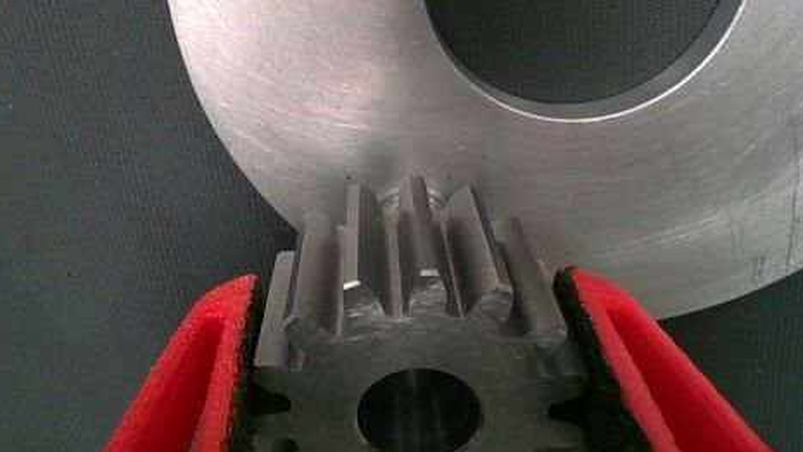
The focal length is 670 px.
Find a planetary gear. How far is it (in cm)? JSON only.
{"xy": [418, 357], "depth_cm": 7.8}
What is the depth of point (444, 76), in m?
0.114
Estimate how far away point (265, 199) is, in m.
0.132
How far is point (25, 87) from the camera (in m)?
0.131
